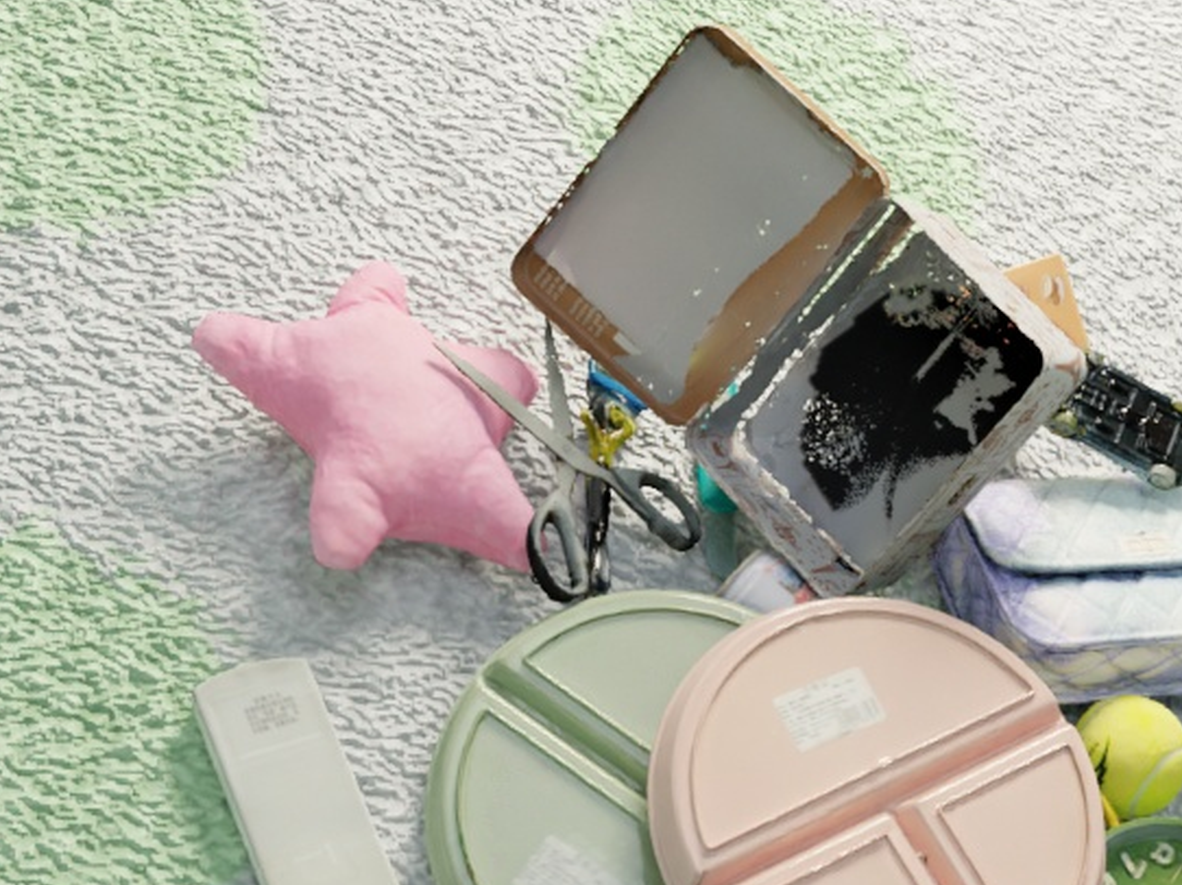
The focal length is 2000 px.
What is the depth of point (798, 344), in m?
1.00
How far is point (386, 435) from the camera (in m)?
0.99
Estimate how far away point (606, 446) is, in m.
1.06
